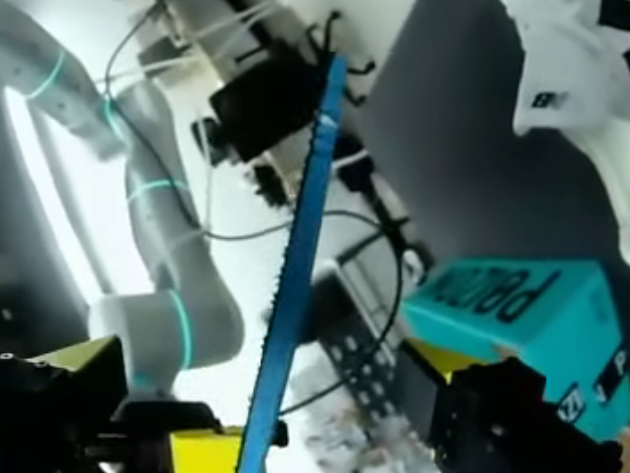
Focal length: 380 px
Let me know whether the surface at (248, 379) is farther from the camera than 7 feet. yes
The surface at (286, 9) or the surface at (357, 257): which one is nearer the camera? Measured from the camera, the closer of the surface at (286, 9) and the surface at (357, 257) is the surface at (286, 9).
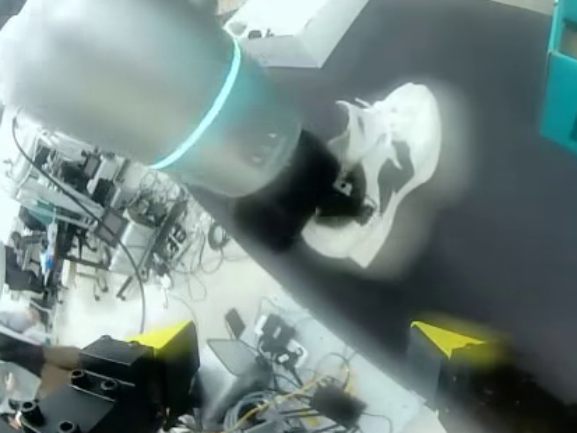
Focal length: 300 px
Let me know whether the shoe @ (389, 159) is farther from the camera than 3 feet. no
The surface at (222, 275) or the surface at (479, 338): which one is nearer the camera? Measured from the camera, the closer of the surface at (222, 275) and the surface at (479, 338) is the surface at (479, 338).
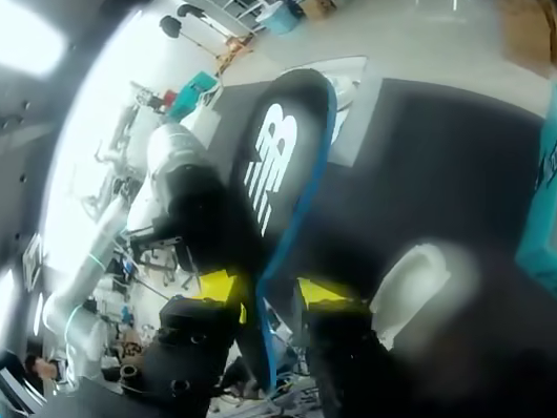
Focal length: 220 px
Let me know whether the surface at (304, 229) is farther from the camera than 1.1 feet. yes
The surface at (85, 186) or the surface at (321, 28): which one is nearer the camera? Measured from the camera, the closer of the surface at (85, 186) and the surface at (321, 28) is the surface at (321, 28).
